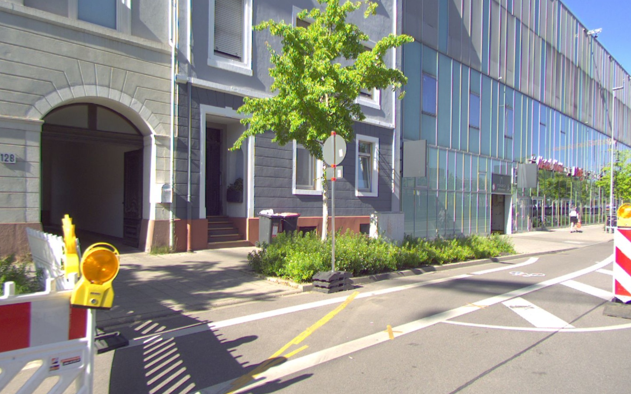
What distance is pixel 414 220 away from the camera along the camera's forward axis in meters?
20.2

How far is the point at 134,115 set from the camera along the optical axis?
10711 millimetres

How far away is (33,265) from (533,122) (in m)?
31.6

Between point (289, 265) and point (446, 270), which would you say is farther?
point (446, 270)

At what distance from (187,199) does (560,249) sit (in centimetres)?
1623

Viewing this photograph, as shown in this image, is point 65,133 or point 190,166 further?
point 190,166

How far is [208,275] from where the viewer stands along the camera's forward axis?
844cm

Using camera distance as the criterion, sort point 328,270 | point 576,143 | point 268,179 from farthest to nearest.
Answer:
point 576,143 > point 268,179 > point 328,270

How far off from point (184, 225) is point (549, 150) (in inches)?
1218

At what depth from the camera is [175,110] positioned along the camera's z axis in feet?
36.9

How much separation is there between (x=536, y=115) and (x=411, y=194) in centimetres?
1685

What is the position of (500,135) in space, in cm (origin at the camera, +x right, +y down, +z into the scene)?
(1115, -356, 2718)

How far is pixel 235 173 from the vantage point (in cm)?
1384

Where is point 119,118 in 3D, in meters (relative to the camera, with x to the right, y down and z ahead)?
(-5.09, -1.96, 10.76)

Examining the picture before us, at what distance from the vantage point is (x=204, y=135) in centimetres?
1330

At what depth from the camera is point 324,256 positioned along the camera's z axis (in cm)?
870

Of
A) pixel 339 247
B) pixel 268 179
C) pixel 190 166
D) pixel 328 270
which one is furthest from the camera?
pixel 268 179

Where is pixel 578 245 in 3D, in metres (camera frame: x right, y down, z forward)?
(12.43, 2.25, 21.55)

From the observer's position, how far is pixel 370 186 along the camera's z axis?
17862 millimetres

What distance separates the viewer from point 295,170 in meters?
14.4

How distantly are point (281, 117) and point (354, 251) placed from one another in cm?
333

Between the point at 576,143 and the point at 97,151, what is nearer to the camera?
the point at 97,151

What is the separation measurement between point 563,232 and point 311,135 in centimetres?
2599
